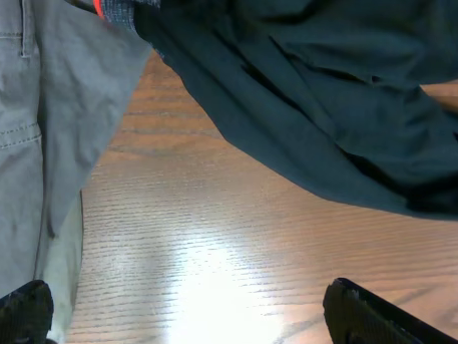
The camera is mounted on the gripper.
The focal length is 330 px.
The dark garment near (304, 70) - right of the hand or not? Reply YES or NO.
YES
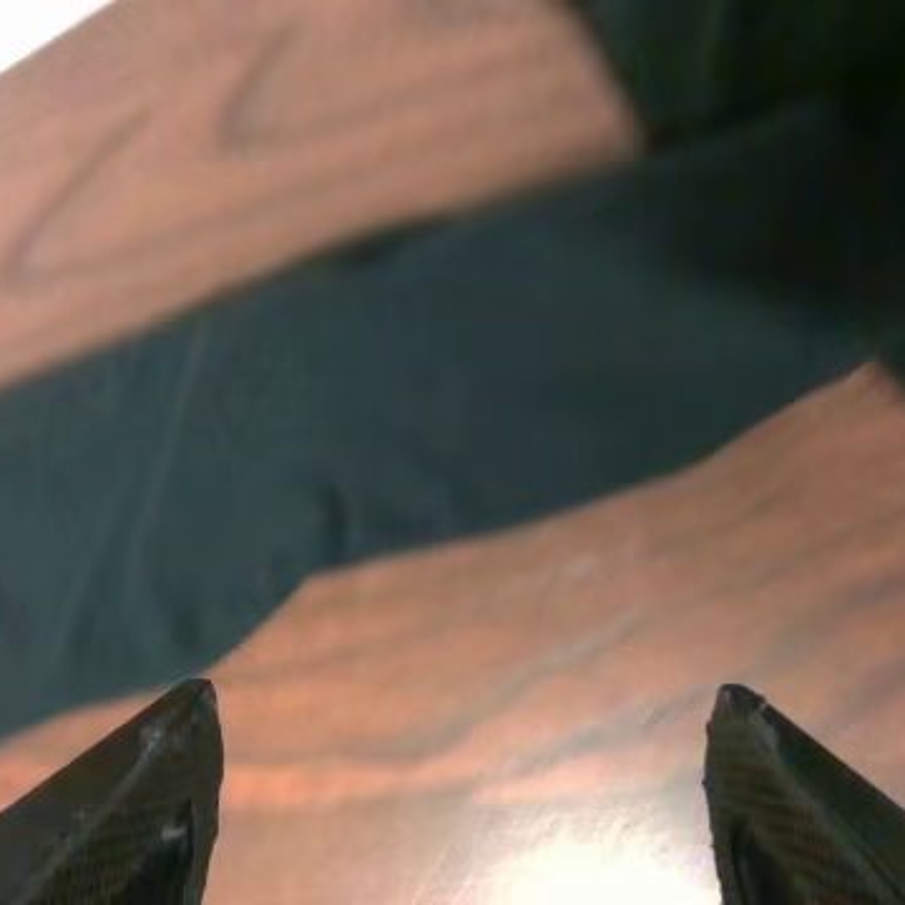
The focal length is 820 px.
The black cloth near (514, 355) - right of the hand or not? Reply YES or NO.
YES
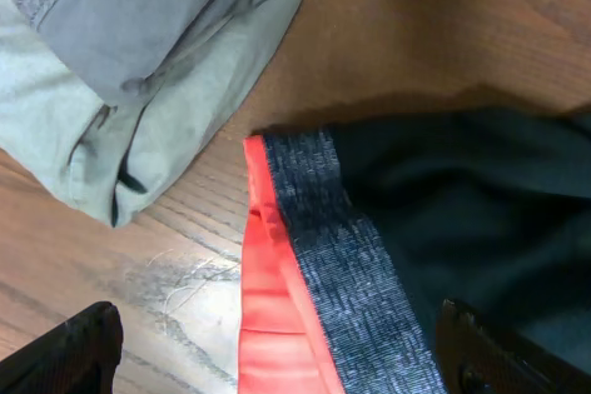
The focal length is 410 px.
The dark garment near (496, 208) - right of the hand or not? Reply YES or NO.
YES
